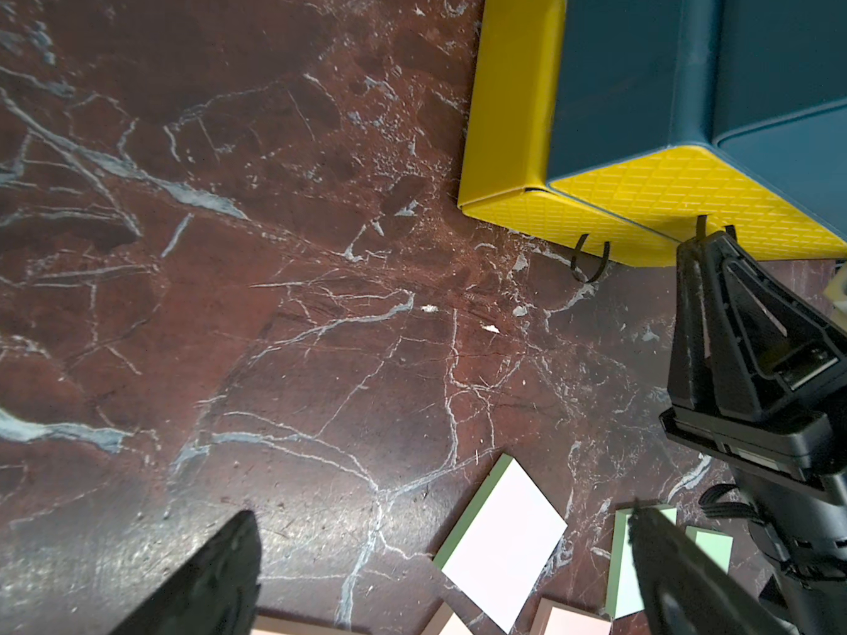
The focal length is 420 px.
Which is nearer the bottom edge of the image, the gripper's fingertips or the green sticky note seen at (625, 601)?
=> The green sticky note seen at (625, 601).
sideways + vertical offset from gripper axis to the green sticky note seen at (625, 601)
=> 5.9 in right, then 11.3 in down.
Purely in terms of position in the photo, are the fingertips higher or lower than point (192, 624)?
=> Higher.
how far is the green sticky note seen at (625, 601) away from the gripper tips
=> 13.9 in.
